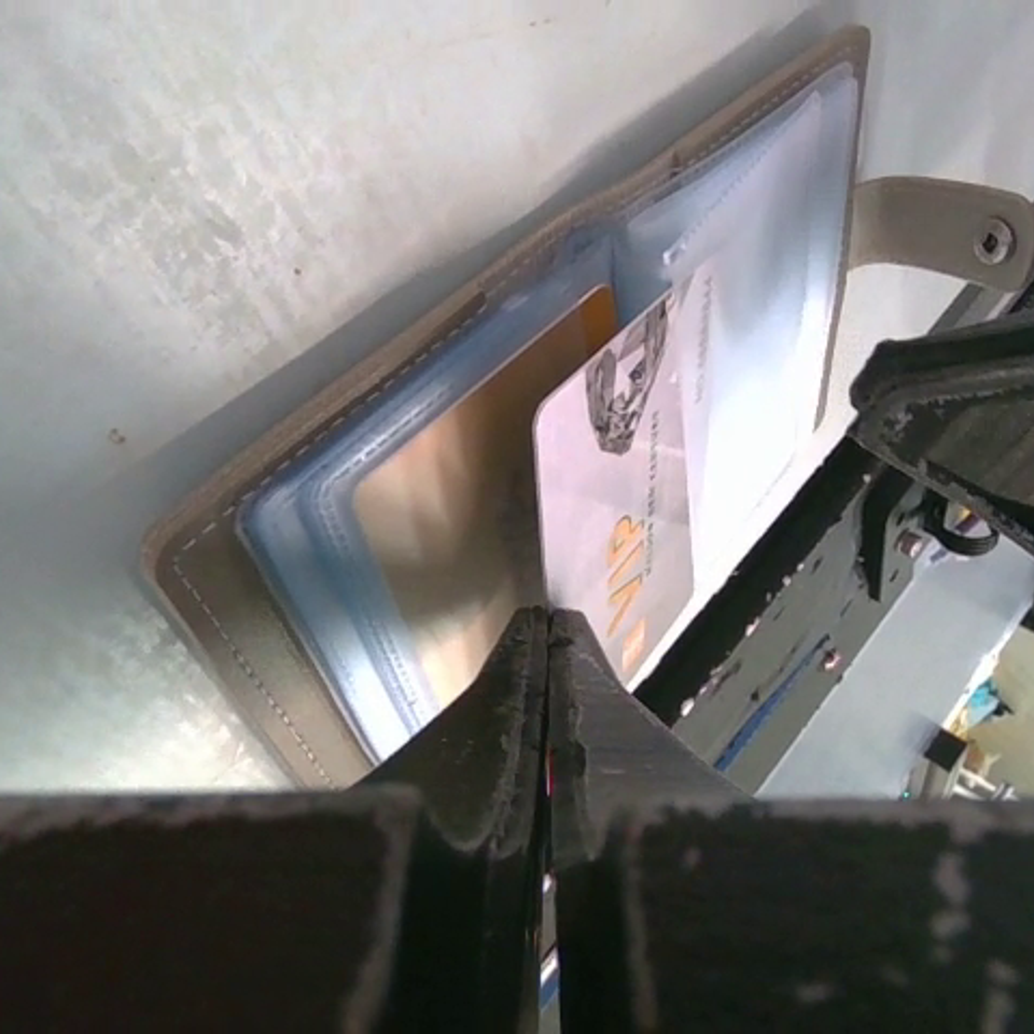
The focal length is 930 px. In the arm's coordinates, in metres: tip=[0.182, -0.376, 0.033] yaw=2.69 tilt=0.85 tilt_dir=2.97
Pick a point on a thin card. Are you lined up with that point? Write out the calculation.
Thin card: pixel (608, 421)
Going straight down, the gripper lands at: (486, 590)
Error right in the picture ~ 0.021 m
Error up in the picture ~ 0.028 m
Picture right, in the arm's axes = (cos(yaw), sin(yaw)) = (cos(2.69), sin(2.69)) = (-0.900, 0.436)
Picture up, in the arm's axes = (-sin(yaw), cos(yaw)) = (-0.436, -0.900)
Move = error right * picture right + error up * picture up = 0.021 * (-0.900, 0.436) + 0.028 * (-0.436, -0.900) = (-0.031, -0.016) m
Target = tip + move = (0.182, -0.376) + (-0.031, -0.016) = (0.151, -0.392) m
Length of the move = sqrt((-0.031)**2 + (-0.016)**2) = 0.035 m
Lined up (within 0.02 m)? 0.035 >= 0.02, so no
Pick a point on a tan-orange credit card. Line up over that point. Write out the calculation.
Tan-orange credit card: pixel (449, 518)
Going straight down, the gripper lands at: (486, 590)
Error right in the picture ~ -0.006 m
Error up in the picture ~ 0.019 m
Picture right, in the arm's axes = (cos(yaw), sin(yaw)) = (cos(2.69), sin(2.69)) = (-0.900, 0.436)
Picture up, in the arm's axes = (-sin(yaw), cos(yaw)) = (-0.436, -0.900)
Move = error right * picture right + error up * picture up = -0.006 * (-0.900, 0.436) + 0.019 * (-0.436, -0.900) = (-0.003, -0.020) m
Target = tip + move = (0.182, -0.376) + (-0.003, -0.020) = (0.179, -0.396) m
Length of the move = sqrt((-0.003)**2 + (-0.020)**2) = 0.02022 m
Already lined up (within 0.02 m)? 0.02022 >= 0.02, so no
